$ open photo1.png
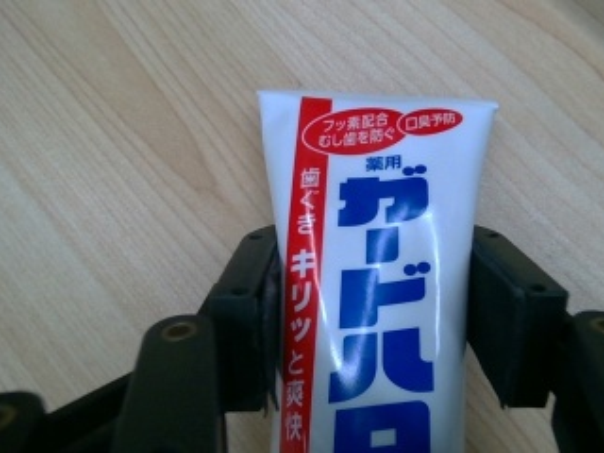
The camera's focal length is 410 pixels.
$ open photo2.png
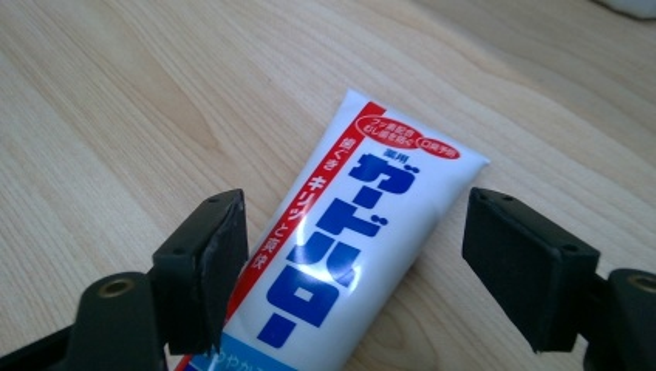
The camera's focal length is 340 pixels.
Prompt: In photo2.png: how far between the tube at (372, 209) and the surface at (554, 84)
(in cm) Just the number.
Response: 10.6

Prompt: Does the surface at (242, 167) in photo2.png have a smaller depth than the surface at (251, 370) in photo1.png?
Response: no

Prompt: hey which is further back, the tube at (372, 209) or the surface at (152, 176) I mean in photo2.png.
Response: surface at (152, 176)

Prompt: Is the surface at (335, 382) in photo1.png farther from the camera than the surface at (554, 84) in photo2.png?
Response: no

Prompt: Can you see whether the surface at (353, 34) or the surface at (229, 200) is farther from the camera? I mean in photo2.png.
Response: surface at (353, 34)

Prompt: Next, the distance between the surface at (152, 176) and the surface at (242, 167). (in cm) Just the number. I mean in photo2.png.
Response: 3.9

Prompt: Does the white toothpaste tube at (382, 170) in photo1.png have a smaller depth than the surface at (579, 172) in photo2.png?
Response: yes

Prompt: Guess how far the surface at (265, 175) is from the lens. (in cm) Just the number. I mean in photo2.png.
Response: 13.9

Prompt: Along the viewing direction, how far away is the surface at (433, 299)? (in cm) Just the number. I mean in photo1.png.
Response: 7.5

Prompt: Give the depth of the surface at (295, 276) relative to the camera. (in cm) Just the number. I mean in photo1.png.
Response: 7.9

